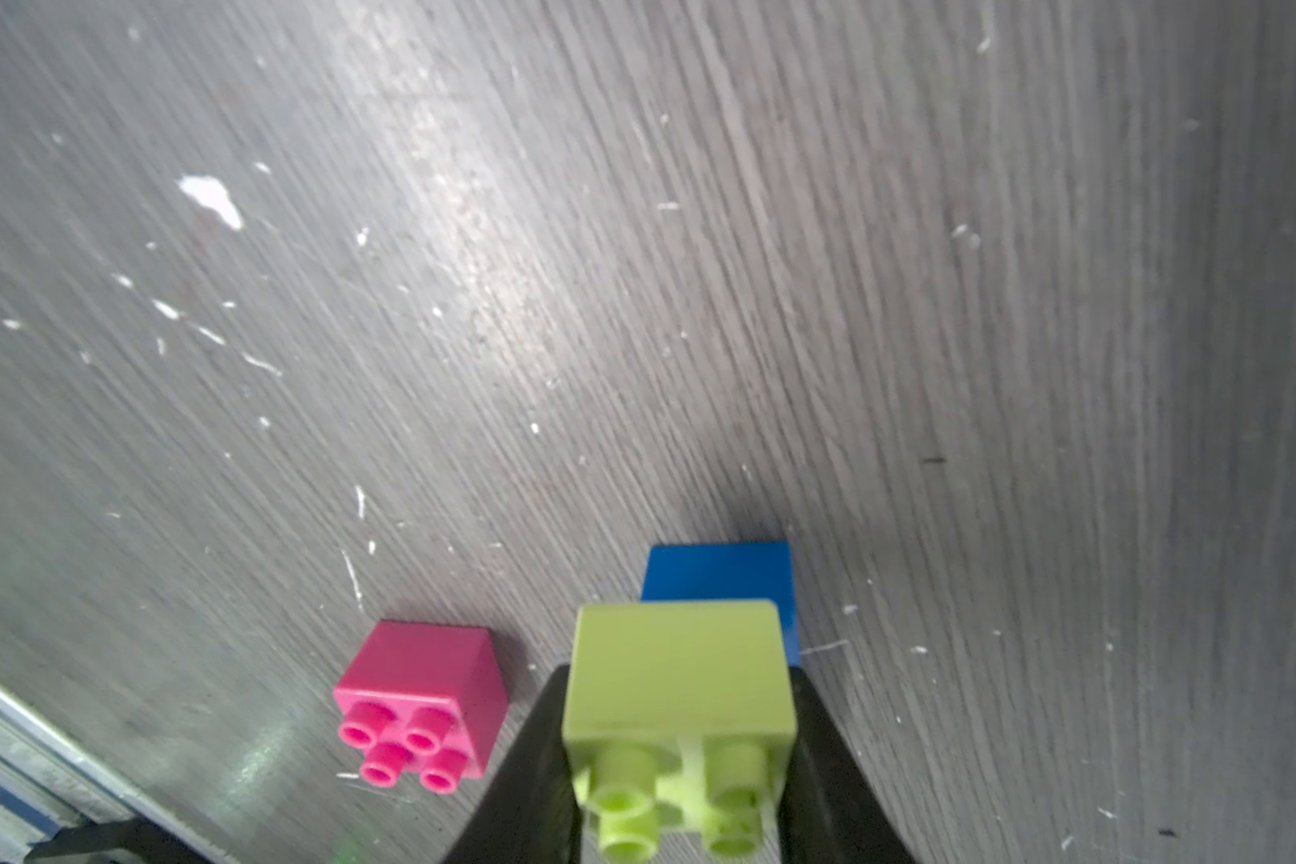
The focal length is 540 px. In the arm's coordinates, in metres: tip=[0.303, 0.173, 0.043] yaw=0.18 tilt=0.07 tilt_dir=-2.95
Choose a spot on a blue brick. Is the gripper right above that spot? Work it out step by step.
Blue brick: pixel (717, 569)
Spot straight below the gripper: (697, 693)
Gap right in the picture ≈ 0.002 m
Gap up in the picture ≈ 0.002 m
Picture right, in the arm's axes = (cos(yaw), sin(yaw)) = (cos(0.18), sin(0.18)) = (0.984, 0.179)
Picture up, in the arm's axes = (-sin(yaw), cos(yaw)) = (-0.179, 0.984)
Move = gap right × picture right + gap up × picture up = 0.002 × (0.984, 0.179) + 0.002 × (-0.179, 0.984) = (0.002, 0.002) m
New position = tip + move = (0.303, 0.173) + (0.002, 0.002) = (0.305, 0.175) m
Length of the move = √(0.002² + 0.002²) = 0.003 m
Lined up (within 0.02 m)? 0.003 < 0.02, so yes
